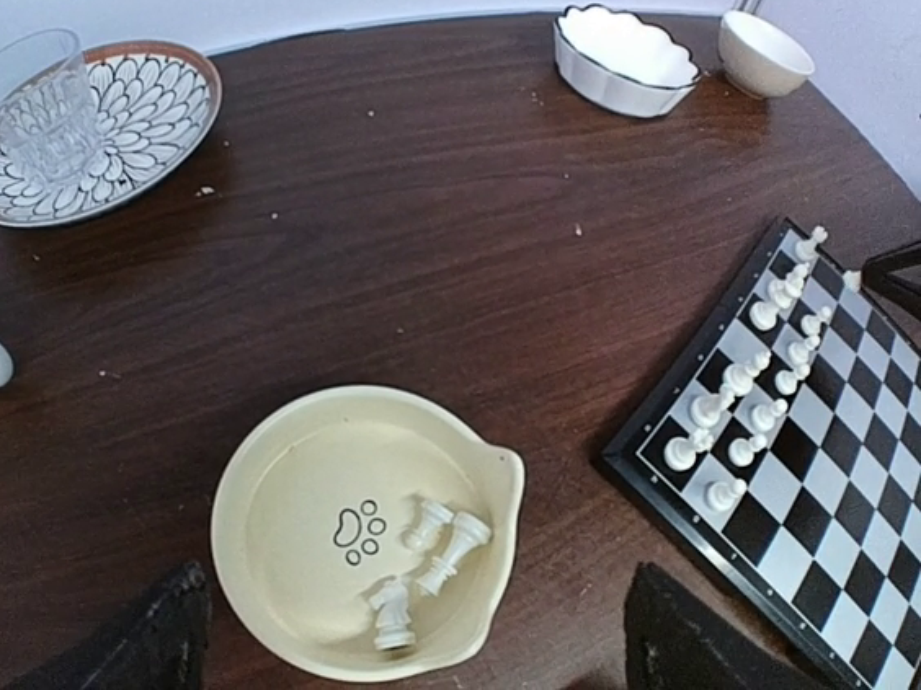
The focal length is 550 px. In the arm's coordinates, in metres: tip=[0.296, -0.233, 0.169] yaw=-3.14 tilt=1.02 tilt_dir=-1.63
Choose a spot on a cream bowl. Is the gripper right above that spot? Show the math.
Cream bowl: pixel (268, 470)
Where the gripper would land: (385, 620)
Offset right in the image ≈ -0.056 m
Offset up in the image ≈ 0.066 m
Image right, in the arm's axes = (cos(yaw), sin(yaw)) = (cos(-3.14), sin(-3.14)) = (-1.000, -0.002)
Image up, in the arm's axes = (-sin(yaw), cos(yaw)) = (0.002, -1.000)
Move = offset right × image right + offset up × image up = -0.056 × (-1.000, -0.002) + 0.066 × (0.002, -1.000) = (0.056, -0.066) m
Goal = tip + move = (0.296, -0.233) + (0.056, -0.066) = (0.352, -0.299) m
Distance to move = √(0.056² + (-0.066)²) = 0.087 m
Lined up (within 0.02 m)? 0.087 ≥ 0.02, so no
